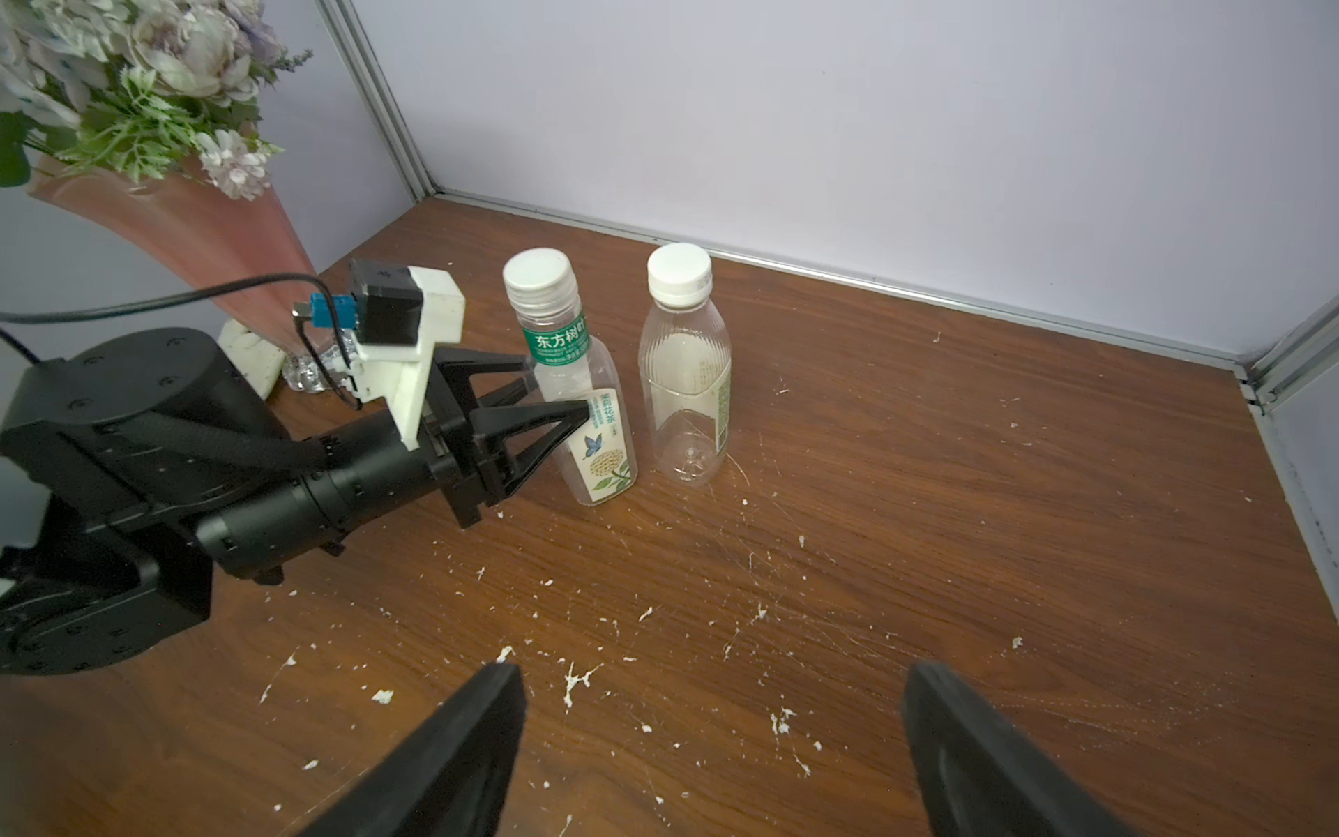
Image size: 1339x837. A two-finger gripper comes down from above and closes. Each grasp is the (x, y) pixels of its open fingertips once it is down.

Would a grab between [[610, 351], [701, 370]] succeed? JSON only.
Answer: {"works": false, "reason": "misses"}

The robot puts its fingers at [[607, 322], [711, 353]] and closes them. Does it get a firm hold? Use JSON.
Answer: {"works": false, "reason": "slips"}

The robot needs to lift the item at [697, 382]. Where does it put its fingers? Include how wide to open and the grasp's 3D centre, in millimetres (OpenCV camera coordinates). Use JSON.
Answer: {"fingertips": [[633, 312], [725, 310]], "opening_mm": 62, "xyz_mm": [-8, -69, 316]}

